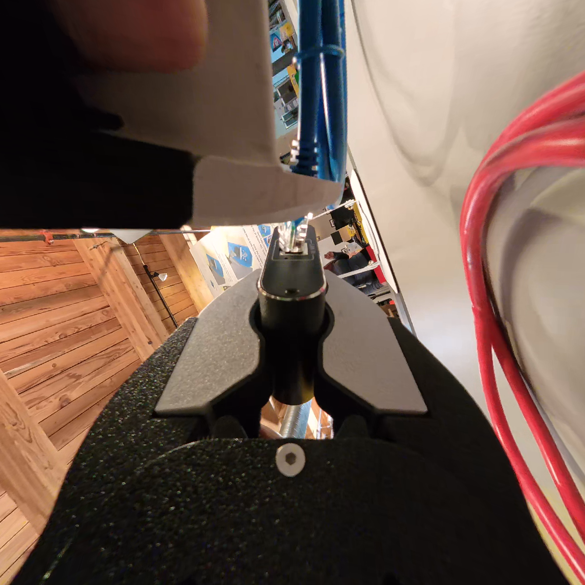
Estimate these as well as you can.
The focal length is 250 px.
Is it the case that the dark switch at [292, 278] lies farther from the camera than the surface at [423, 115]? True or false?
False

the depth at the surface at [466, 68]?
Approx. 75 mm

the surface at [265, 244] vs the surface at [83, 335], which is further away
The surface at [83, 335]

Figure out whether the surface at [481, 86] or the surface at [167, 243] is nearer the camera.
The surface at [481, 86]

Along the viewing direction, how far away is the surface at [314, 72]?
Approx. 73 mm

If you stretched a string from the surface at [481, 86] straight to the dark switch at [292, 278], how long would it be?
Approx. 80 mm

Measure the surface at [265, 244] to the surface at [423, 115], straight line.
Approx. 484 mm

